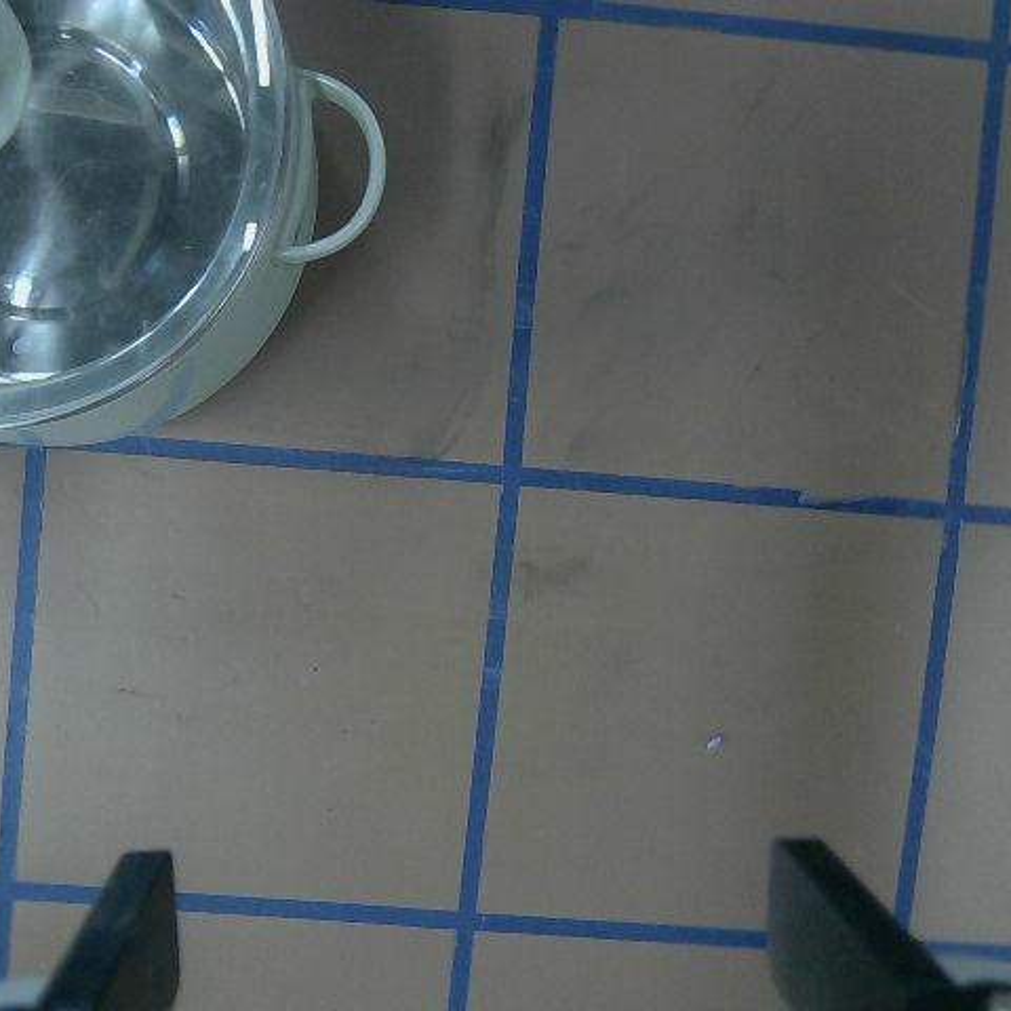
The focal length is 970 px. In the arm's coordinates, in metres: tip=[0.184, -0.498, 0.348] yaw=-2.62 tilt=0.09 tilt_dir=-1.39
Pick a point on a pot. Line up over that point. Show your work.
Pot: pixel (11, 222)
Spot straight below the gripper: (398, 611)
Error right in the image ≈ -0.155 m
Error up in the image ≈ 0.172 m
Image right, in the arm's axes = (cos(yaw), sin(yaw)) = (cos(-2.62), sin(-2.62)) = (-0.867, -0.498)
Image up, in the arm's axes = (-sin(yaw), cos(yaw)) = (0.498, -0.867)
Move = error right × image right + error up × image up = -0.155 × (-0.867, -0.498) + 0.172 × (0.498, -0.867) = (0.220, -0.072) m
Goal = tip + move = (0.184, -0.498) + (0.220, -0.072) = (0.404, -0.570) m
Distance to move = √(0.220² + (-0.072)²) = 0.231 m
Lined up before moving (within 0.02 m)? 0.231 ≥ 0.02, so no
